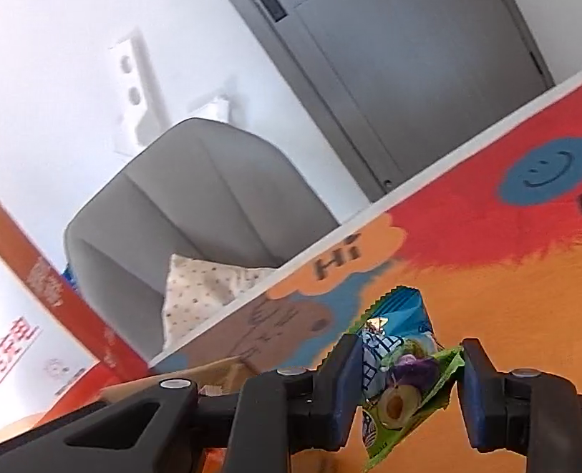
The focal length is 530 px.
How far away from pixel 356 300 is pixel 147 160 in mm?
696

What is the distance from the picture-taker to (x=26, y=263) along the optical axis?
50.2 centimetres

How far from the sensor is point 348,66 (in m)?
1.837

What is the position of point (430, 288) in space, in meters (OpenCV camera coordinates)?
(0.104, 0.040, 0.392)

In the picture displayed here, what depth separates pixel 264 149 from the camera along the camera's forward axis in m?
0.971

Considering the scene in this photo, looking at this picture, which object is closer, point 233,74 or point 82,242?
point 82,242

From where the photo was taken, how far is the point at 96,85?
1.839m

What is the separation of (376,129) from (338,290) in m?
1.545

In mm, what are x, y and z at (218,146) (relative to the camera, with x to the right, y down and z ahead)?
(-140, -168, 999)

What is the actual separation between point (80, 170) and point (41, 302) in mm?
1633

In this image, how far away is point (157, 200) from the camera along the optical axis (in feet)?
3.308

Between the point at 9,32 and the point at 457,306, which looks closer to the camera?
the point at 457,306

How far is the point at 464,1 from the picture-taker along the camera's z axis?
172.7 centimetres

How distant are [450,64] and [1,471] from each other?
1988mm

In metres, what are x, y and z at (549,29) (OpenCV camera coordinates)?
(0.850, -0.711, 1.564)

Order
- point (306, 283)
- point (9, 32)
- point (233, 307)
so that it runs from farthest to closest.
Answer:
point (9, 32) > point (233, 307) > point (306, 283)

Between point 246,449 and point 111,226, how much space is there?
0.957m

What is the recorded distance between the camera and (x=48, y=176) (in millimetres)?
1974

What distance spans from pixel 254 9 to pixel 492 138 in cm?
145.1

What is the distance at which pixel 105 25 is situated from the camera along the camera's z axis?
1750mm

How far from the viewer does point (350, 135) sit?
1947 millimetres

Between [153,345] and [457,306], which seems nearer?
[457,306]

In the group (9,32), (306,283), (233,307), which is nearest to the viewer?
(306,283)
